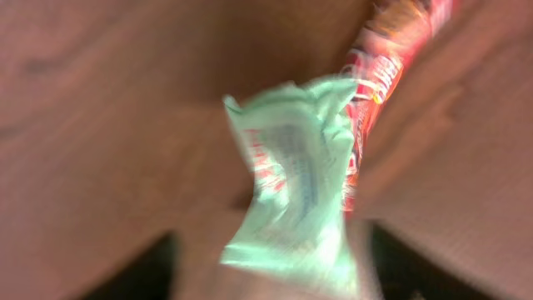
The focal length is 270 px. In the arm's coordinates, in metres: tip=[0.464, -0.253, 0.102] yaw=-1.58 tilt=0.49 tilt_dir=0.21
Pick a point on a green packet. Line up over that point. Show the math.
Green packet: at (291, 126)
Spot straight below the gripper: (275, 216)
Error right in the image ≈ 0.009 m
Error up in the image ≈ 0.049 m
Image right, in the arm's axes = (cos(yaw), sin(yaw)) = (cos(-1.58), sin(-1.58)) = (-0.009, -1.000)
Image up, in the arm's axes = (-sin(yaw), cos(yaw)) = (1.000, -0.009)
Move = error right × image right + error up × image up = 0.009 × (-0.009, -1.000) + 0.049 × (1.000, -0.009) = (0.049, -0.009) m
Target = tip + move = (0.464, -0.253) + (0.049, -0.009) = (0.513, -0.262) m
Distance to move = √(0.049² + (-0.009)²) = 0.050 m
Lined up to begin with (within 0.02 m)? 0.050 ≥ 0.02, so no
